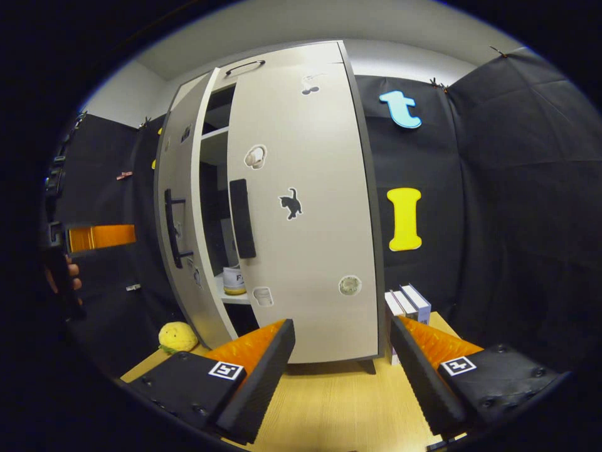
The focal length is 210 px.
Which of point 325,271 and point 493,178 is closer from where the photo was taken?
point 325,271

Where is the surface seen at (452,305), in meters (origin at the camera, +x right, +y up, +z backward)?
(0.831, -0.518, -0.802)

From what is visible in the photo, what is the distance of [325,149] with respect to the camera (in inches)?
13.09

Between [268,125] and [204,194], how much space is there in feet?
1.38

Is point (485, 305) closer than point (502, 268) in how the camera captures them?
No

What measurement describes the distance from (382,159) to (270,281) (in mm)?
748

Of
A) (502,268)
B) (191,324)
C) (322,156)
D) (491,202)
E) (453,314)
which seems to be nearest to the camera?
(322,156)

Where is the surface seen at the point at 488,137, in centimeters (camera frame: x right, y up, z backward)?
(79.9, 47.2, -49.8)

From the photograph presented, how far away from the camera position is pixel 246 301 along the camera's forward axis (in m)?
0.42

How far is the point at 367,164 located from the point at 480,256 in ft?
2.74

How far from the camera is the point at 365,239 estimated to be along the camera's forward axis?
342 millimetres

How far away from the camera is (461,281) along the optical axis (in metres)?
0.77

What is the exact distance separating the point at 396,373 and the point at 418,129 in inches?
45.03

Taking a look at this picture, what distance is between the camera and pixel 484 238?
0.63 meters

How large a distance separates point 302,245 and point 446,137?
3.319ft

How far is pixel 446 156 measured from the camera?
75.1 cm

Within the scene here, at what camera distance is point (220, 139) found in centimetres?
46.6

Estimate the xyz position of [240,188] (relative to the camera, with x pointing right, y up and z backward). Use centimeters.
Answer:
(-10.0, 6.9, -31.1)

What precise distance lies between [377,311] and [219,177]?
0.72 metres

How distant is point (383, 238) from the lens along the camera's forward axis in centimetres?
81.0

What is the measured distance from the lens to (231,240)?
729mm

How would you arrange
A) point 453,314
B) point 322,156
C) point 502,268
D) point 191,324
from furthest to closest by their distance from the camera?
1. point 453,314
2. point 502,268
3. point 191,324
4. point 322,156

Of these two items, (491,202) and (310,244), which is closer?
(310,244)
